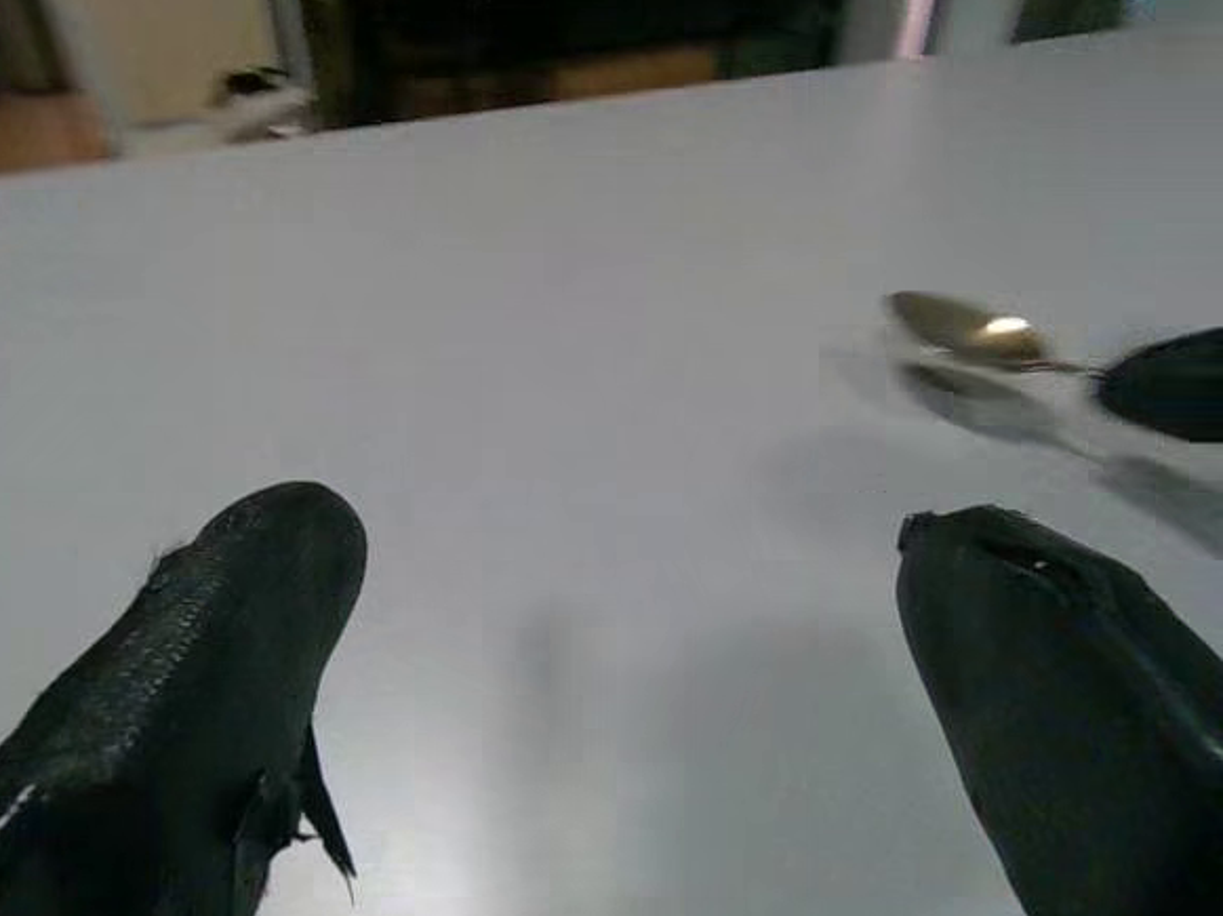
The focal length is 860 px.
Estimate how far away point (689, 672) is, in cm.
21.1
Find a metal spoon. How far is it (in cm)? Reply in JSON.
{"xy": [981, 337], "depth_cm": 31.0}
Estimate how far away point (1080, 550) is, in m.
0.079
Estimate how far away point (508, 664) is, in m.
0.215
